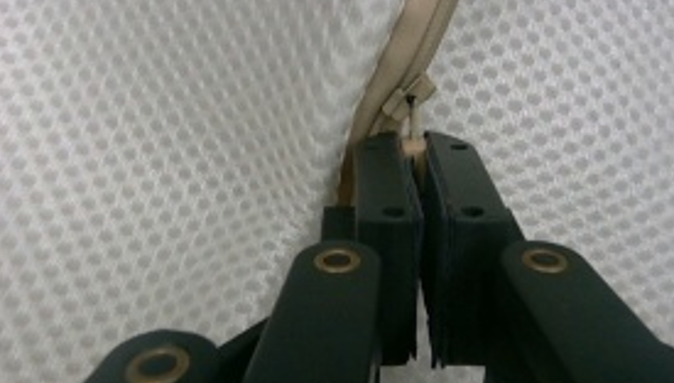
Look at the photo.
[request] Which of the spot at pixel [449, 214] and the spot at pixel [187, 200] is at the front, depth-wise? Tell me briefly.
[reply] the spot at pixel [449, 214]
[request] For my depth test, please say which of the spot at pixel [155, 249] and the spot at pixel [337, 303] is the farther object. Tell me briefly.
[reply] It's the spot at pixel [155, 249].
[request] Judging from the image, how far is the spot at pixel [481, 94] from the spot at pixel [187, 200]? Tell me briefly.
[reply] I get 76 millimeters.
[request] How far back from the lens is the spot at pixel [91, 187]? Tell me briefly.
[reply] Looks like 131 millimeters.
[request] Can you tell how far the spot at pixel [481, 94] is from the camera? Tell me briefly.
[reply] Maybe 128 millimeters.
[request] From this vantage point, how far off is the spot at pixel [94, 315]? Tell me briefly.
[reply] The spot at pixel [94, 315] sits about 120 millimeters away.
